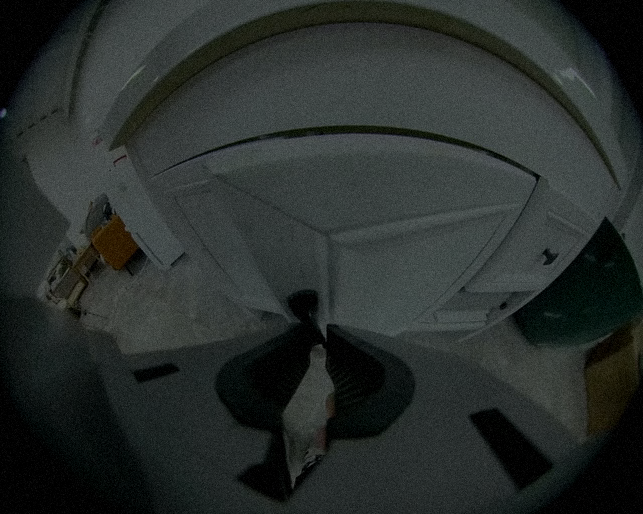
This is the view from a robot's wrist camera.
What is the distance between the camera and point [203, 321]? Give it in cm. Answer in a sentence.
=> Point [203, 321] lies at roughly 63.1 centimeters from the camera.
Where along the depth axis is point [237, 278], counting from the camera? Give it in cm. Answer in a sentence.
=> Relative to the camera, point [237, 278] sits at a depth of 36.9 centimeters.
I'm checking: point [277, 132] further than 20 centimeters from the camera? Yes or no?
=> No
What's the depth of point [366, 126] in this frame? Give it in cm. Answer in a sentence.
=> The range from the camera to point [366, 126] is 10.1 centimeters.
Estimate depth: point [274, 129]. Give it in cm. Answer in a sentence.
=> Point [274, 129] is at a depth of 11.5 centimeters.
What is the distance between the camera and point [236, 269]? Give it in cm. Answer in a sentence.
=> From the look of it, point [236, 269] is 33.2 centimeters from the camera.
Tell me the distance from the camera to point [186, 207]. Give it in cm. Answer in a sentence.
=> The z-distance from the camera to point [186, 207] is 21.0 centimeters.
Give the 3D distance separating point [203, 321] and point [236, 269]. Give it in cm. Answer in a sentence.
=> The actual distance between point [203, 321] and point [236, 269] is close to 60.6 centimeters.
